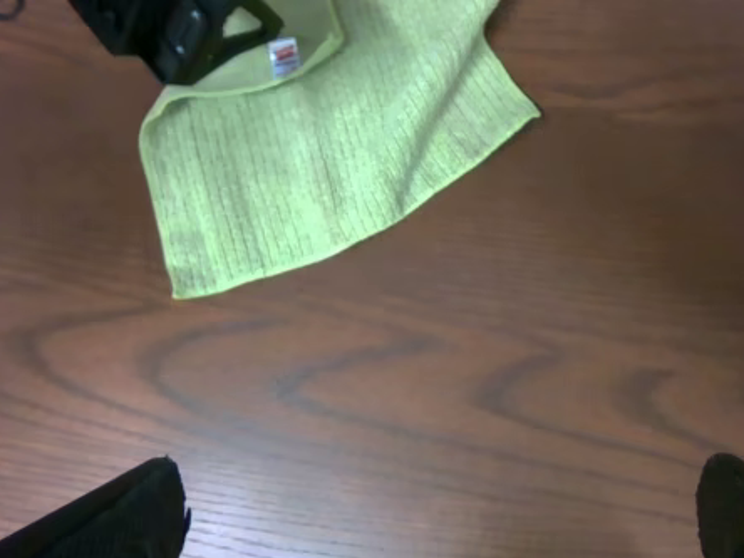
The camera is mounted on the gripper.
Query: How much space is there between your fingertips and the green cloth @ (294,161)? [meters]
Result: 0.348
